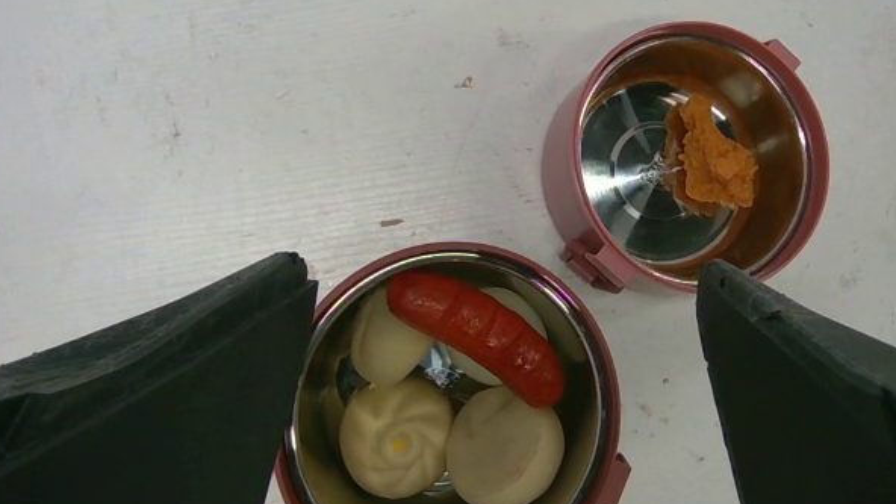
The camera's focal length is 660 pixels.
The gripper needs to line up with the red sausage; what side-to-side move does that take, in inches?
1.2 inches to the left, roughly.
The gripper tips — how far from the bowl at (609,114), in inches?
10.2 inches.
Going 0.98 inches along the direction the fingers point: short of the red sausage still?
yep
